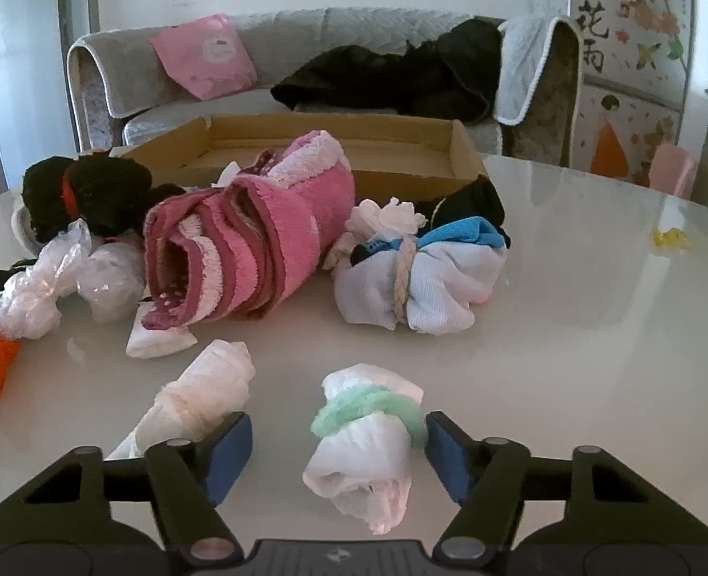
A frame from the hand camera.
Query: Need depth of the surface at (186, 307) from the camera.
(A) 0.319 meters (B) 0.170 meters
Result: B
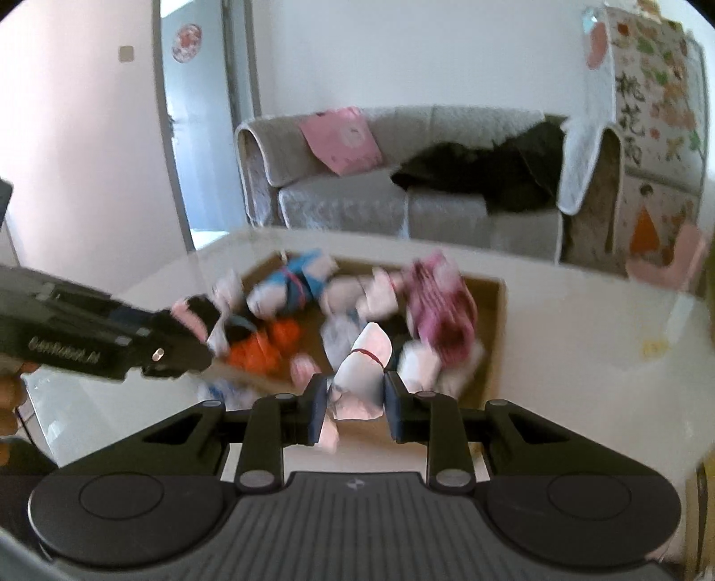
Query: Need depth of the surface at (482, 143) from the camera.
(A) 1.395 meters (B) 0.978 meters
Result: A
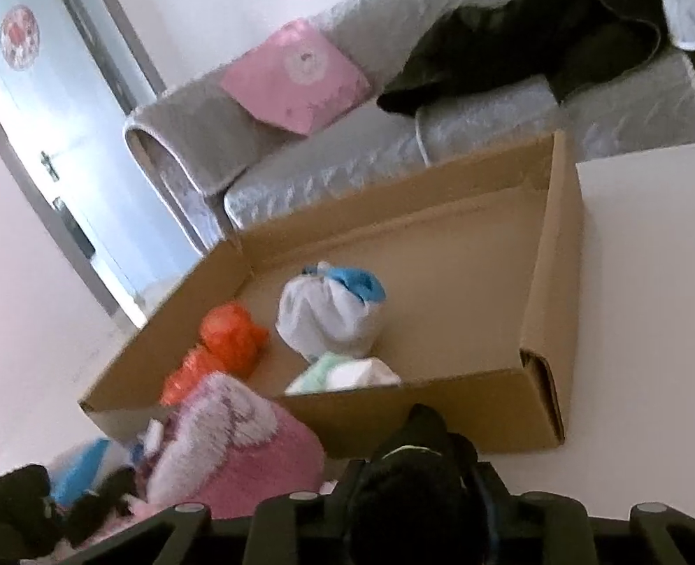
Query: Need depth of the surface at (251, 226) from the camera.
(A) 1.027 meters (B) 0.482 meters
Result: B
